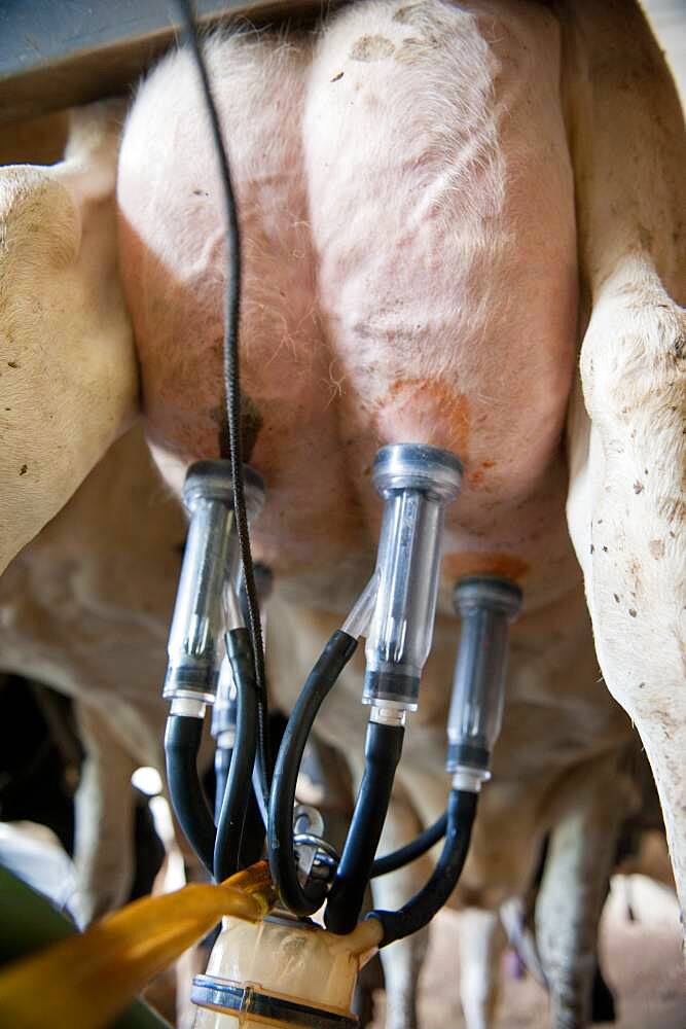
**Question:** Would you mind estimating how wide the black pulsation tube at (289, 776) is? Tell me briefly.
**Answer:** The estimated width of the black pulsation tube at (289, 776) is 13 millimetres.

